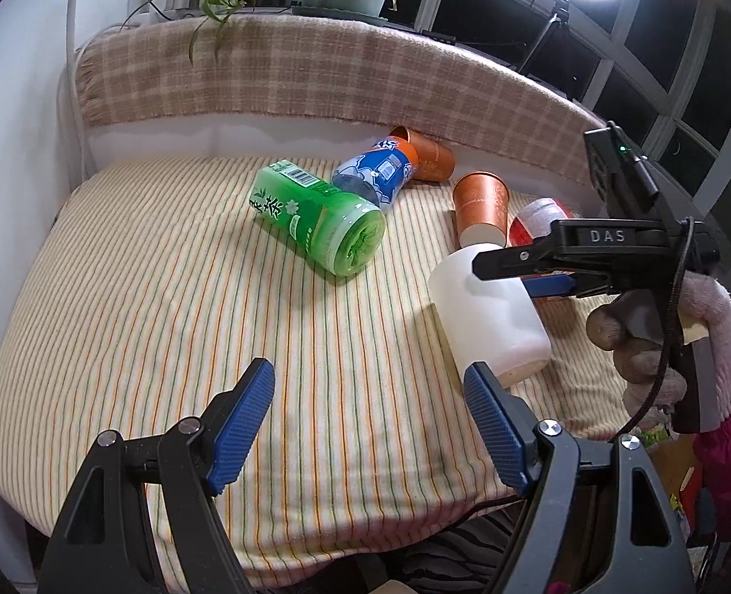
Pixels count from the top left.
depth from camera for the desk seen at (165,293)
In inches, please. approximately 8.3 in
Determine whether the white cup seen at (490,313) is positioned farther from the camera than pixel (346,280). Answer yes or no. no
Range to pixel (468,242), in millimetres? approximately 311 mm
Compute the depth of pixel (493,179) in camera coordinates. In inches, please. approximately 12.5 in
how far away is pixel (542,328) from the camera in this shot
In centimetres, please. approximately 18.3 cm
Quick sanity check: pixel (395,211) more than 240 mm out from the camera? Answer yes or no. yes
